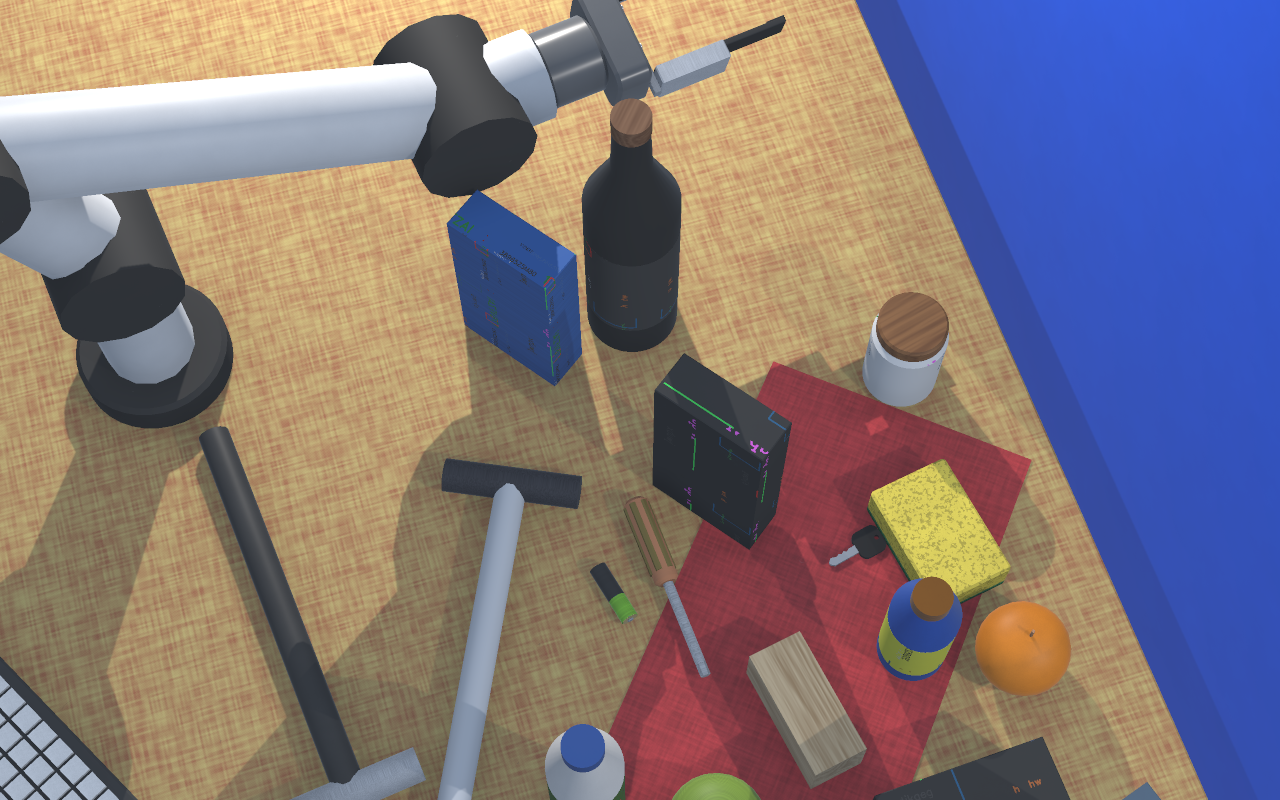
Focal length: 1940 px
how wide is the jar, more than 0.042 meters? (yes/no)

Yes.

